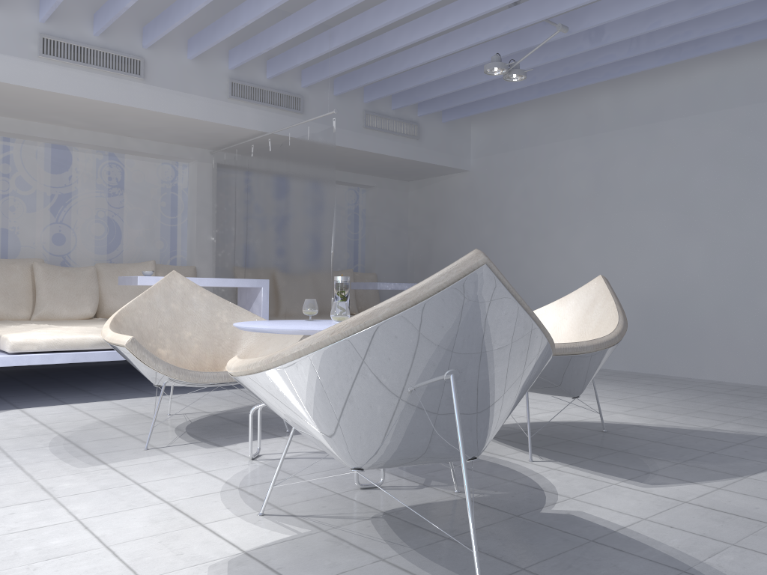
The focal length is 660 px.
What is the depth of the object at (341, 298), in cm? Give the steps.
Opposite edges: (340, 275), (339, 321)
Physical size: about 18.1 cm
Size in pixels = sqrt((340 - 339)^2 + (321 - 275)^2) = 46 px
Distance = focal length * physical size / size in pixels = 660 * 18.1 / 46 = 259.7 cm
